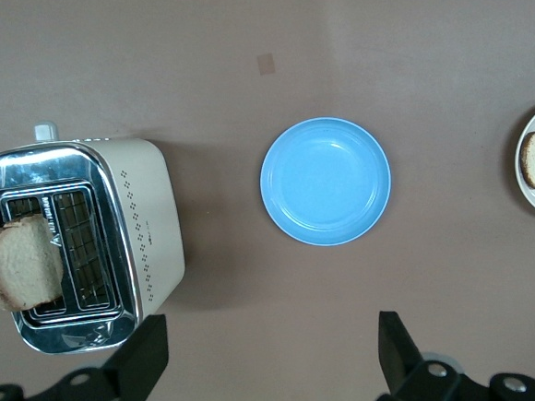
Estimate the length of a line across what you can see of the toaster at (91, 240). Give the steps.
True size ~ 24.7 cm
Opposite edges: (79, 140), (105, 347)
Size in pixels = sqrt((105 - 79)**2 + (347 - 140)**2) = 209 px
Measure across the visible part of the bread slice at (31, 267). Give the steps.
True size ~ 10.2 cm
Opposite edges: (31, 216), (31, 308)
Size in pixels = 308 - 216 = 92 px
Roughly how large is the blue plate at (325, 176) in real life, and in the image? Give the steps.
True size ~ 19.9 cm
Opposite edges: (260, 182), (390, 182)
Size in pixels = 390 - 260 = 130 px
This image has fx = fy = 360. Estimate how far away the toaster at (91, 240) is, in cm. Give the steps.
Distance from the camera = focal length * true size / size in pixels = 360 * 24.7 / 209 = 42.5 cm
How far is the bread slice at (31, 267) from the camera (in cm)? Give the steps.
Distance from the camera = focal length * true size / size in pixels = 360 * 10.2 / 92 = 39.9 cm
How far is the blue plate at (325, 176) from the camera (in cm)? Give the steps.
Distance from the camera = focal length * true size / size in pixels = 360 * 19.9 / 130 = 55.1 cm
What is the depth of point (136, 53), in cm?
54.1
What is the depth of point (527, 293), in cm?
59.2
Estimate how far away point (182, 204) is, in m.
0.58
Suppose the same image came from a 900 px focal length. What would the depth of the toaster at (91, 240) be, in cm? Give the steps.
Distance from the camera = focal length * true size / size in pixels = 900 * 24.7 / 209 = 106.4 cm
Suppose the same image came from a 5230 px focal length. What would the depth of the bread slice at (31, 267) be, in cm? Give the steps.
Distance from the camera = focal length * true size / size in pixels = 5230 * 10.2 / 92 = 579.8 cm
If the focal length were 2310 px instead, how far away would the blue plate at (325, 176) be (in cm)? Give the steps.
Distance from the camera = focal length * true size / size in pixels = 2310 * 19.9 / 130 = 353.6 cm
